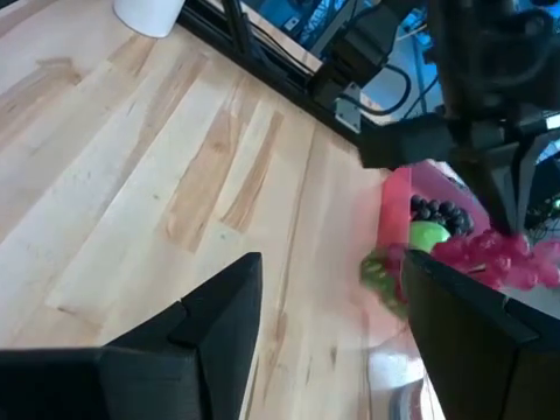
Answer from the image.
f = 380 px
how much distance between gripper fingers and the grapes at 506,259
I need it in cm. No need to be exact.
21 cm.
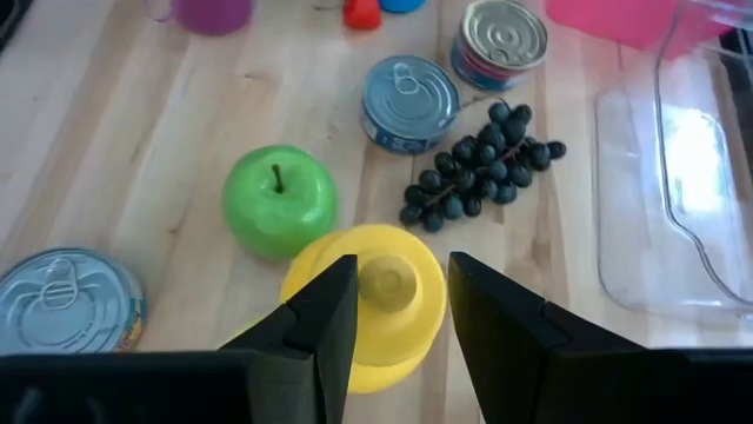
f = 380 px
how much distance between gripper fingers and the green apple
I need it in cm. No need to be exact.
16 cm.
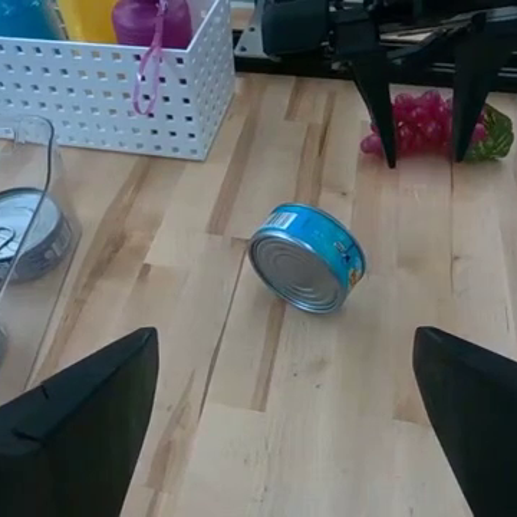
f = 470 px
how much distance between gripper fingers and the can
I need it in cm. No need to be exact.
21 cm.
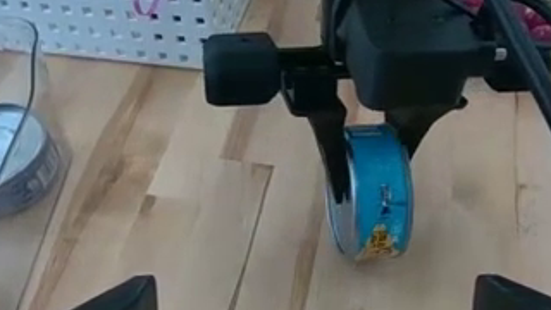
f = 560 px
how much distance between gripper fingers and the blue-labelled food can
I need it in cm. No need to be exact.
21 cm.
